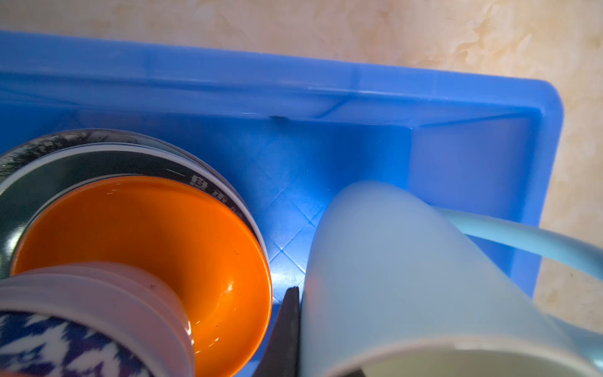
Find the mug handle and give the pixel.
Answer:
(524,238)

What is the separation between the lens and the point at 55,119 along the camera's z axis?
0.510 ft

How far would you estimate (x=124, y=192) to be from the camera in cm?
12.7

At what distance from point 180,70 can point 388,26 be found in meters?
0.176

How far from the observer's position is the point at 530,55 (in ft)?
0.641

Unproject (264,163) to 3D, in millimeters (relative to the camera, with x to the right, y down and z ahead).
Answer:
(-31, -20, 181)

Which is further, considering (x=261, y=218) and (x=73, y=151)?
(x=261, y=218)

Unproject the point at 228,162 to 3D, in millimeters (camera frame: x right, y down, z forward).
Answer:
(-60, -21, 177)

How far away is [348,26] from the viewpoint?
17.0 cm

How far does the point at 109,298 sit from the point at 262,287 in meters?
0.086

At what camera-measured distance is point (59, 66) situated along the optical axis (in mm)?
71

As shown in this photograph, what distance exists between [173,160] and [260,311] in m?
0.115

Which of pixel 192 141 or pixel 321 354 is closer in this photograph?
pixel 321 354

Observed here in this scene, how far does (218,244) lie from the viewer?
14.7 cm

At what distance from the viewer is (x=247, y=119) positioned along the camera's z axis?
172 mm

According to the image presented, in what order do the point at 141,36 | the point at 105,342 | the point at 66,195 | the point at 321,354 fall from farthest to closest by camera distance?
the point at 141,36
the point at 66,195
the point at 105,342
the point at 321,354

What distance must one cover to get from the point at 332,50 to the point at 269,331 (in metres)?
0.239

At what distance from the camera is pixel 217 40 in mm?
159
